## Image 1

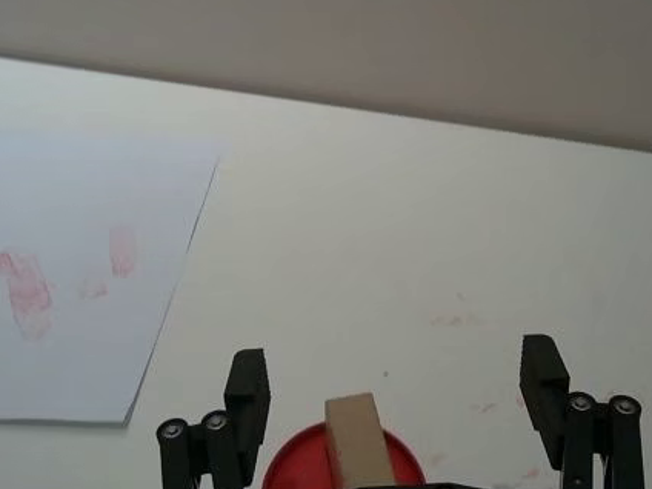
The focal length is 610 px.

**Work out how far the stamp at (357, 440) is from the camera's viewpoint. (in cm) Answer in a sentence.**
The image puts the stamp at (357, 440) at a depth of 22.0 centimeters.

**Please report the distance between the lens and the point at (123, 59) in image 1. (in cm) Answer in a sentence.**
Looking through the camera, the point at (123, 59) in image 1 is about 45.7 centimeters away.

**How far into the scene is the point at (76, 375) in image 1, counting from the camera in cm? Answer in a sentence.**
In camera coordinates, the point at (76, 375) in image 1 has a depth of 28.3 centimeters.

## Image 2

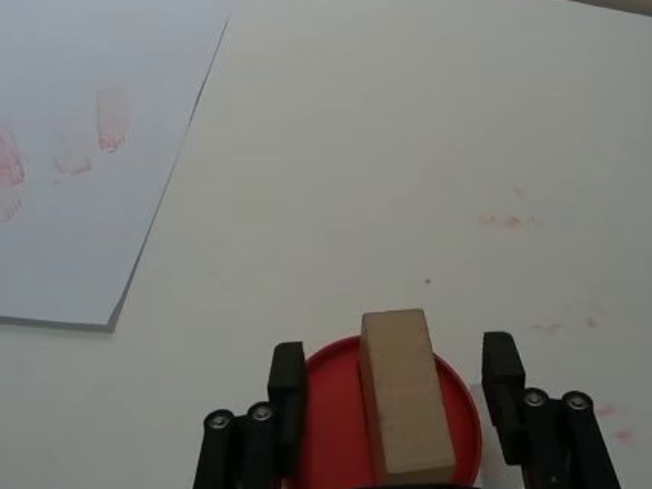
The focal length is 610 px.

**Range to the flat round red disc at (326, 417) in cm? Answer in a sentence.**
The distance between the lens and the flat round red disc at (326, 417) is 18.8 centimeters.

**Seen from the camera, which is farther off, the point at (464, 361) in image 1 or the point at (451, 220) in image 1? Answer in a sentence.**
Comparing the point at (464, 361) in image 1 with the point at (451, 220) in image 1, the object at greater depth is the point at (451, 220) in image 1.

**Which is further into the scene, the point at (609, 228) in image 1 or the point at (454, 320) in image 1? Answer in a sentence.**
Ranking the point at (609, 228) in image 1 and the point at (454, 320) in image 1 by depth, the farther comes out as the point at (609, 228) in image 1.

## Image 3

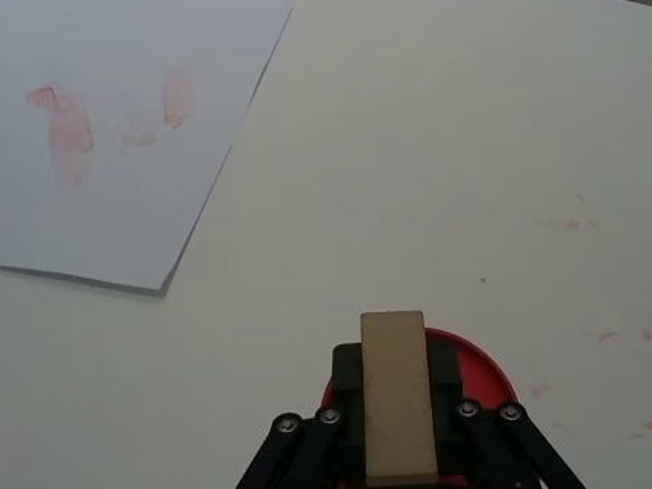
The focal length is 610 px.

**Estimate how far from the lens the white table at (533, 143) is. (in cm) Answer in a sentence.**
Along the camera's viewing axis, the white table at (533, 143) is 26.9 centimeters out.

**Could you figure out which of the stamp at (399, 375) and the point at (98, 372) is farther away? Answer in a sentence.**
Of the stamp at (399, 375) and the point at (98, 372), the one sitting further away is the point at (98, 372).

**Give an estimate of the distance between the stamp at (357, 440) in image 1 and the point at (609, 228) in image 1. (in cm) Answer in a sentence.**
The stamp at (357, 440) in image 1 and the point at (609, 228) in image 1 sit about 22.4 centimeters from each other.

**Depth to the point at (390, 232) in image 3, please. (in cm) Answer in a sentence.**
From where the picture was taken, the point at (390, 232) in image 3 is about 24.3 centimeters away.

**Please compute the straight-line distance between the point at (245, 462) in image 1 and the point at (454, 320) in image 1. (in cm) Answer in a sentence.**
Going straight from the point at (245, 462) in image 1 to the point at (454, 320) in image 1 covers 17.9 centimeters.

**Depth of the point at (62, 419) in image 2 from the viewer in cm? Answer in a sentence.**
The distance from the camera to the point at (62, 419) in image 2 comes out to 20.0 centimeters.

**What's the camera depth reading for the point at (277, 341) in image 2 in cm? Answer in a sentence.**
The camera sees the point at (277, 341) in image 2 at a depth of 21.6 centimeters.

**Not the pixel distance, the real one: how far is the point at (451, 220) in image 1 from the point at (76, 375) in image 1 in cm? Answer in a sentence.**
The distance from the point at (451, 220) in image 1 to the point at (76, 375) in image 1 is 21.3 centimeters.

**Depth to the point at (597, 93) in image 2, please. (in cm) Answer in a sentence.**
The point at (597, 93) in image 2 lies at roughly 29.5 centimeters from the camera.

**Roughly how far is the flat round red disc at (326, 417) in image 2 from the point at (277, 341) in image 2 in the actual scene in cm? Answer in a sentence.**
As the crow flies, the flat round red disc at (326, 417) in image 2 to the point at (277, 341) in image 2 is 3.8 centimeters.

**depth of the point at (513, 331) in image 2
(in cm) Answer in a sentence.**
The point at (513, 331) in image 2 is at a depth of 22.0 centimeters.

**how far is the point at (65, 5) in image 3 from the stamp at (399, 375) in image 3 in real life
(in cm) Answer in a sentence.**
The distance separating the stamp at (399, 375) in image 3 and the point at (65, 5) in image 3 is roughly 27.7 centimeters.

